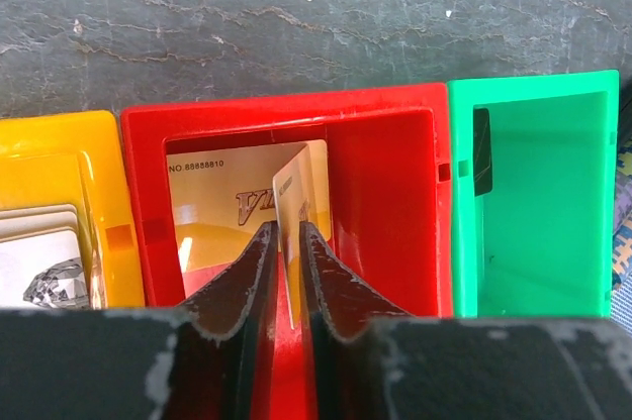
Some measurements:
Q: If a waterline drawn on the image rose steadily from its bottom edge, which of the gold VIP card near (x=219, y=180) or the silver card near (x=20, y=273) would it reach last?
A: the gold VIP card
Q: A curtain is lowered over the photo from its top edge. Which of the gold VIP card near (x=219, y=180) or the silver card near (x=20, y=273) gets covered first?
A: the gold VIP card
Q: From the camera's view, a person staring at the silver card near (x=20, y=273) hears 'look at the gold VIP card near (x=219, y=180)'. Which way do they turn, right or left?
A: right
